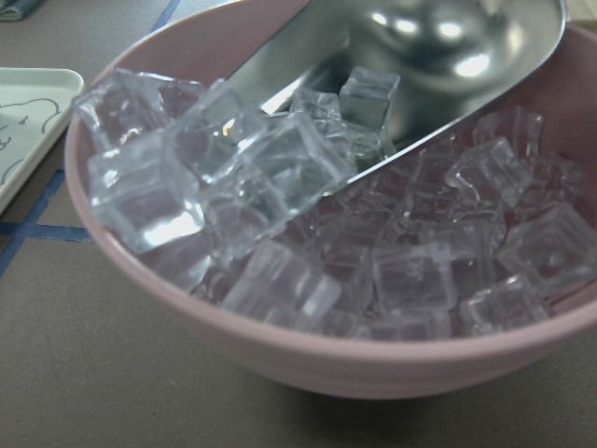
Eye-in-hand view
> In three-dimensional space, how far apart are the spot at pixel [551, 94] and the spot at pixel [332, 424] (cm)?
16.6
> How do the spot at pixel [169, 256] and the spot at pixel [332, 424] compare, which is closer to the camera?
spot at pixel [169, 256]
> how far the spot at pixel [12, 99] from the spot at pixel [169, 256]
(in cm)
30.0
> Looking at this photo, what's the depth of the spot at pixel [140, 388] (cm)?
19.2
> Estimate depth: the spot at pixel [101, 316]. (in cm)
21.5
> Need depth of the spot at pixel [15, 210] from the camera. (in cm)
26.6
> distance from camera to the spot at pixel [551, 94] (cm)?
18.5
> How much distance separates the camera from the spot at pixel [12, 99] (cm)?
33.8
